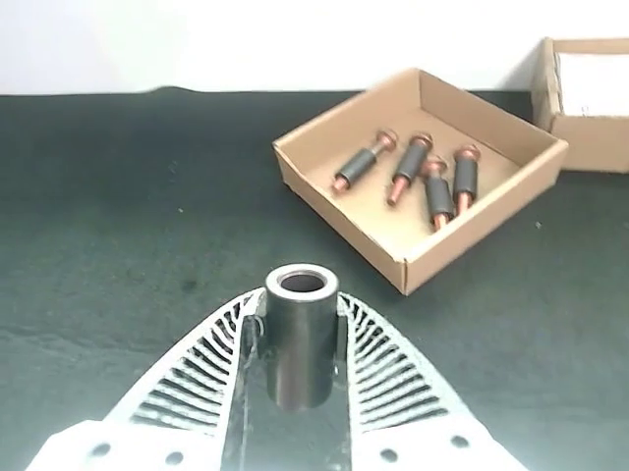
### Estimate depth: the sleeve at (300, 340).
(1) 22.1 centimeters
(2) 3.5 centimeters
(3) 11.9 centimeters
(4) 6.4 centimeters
(3) 11.9 centimeters

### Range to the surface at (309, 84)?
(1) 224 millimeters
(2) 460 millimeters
(2) 460 millimeters

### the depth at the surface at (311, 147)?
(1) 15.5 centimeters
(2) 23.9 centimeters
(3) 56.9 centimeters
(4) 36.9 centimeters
(4) 36.9 centimeters

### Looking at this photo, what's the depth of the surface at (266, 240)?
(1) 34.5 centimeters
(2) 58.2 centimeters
(1) 34.5 centimeters

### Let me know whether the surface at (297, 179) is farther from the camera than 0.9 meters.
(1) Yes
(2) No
(2) No

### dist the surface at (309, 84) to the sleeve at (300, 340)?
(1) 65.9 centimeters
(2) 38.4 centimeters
(2) 38.4 centimeters

